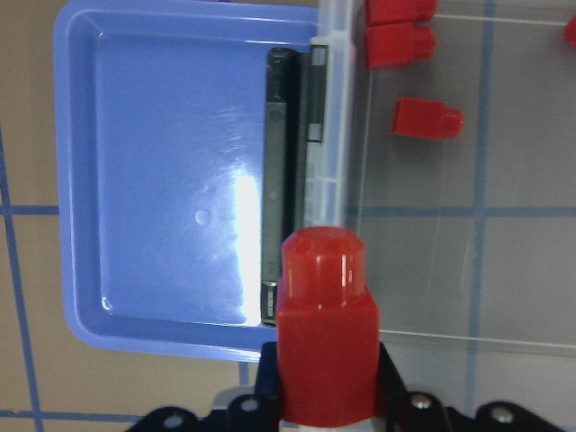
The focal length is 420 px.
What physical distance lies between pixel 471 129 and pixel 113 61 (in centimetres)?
33.6

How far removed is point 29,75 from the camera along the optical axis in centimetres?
40.0

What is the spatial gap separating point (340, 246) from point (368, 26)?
268 millimetres

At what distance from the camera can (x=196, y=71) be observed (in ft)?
1.274

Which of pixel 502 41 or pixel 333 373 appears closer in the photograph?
pixel 333 373

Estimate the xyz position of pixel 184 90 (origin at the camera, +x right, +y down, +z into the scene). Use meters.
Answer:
(-0.099, -0.119, 0.392)

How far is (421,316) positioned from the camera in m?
0.414

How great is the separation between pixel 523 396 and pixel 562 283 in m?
0.123

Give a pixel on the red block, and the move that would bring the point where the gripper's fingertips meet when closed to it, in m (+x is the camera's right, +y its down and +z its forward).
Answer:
[324,336], offset (-0.002, -0.022, -0.037)

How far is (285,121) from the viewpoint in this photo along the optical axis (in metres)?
0.251

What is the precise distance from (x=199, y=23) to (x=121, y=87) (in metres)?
0.096

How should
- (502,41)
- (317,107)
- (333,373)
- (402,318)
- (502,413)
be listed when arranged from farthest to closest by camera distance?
(402,318) → (502,41) → (317,107) → (333,373) → (502,413)

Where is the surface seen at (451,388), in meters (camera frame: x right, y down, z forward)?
(0.164, 0.174, 0.425)

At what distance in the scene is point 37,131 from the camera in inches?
16.09

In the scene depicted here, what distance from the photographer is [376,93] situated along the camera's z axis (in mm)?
378

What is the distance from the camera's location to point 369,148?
0.387 m

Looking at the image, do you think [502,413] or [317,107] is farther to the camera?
[317,107]

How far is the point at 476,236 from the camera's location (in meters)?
0.398
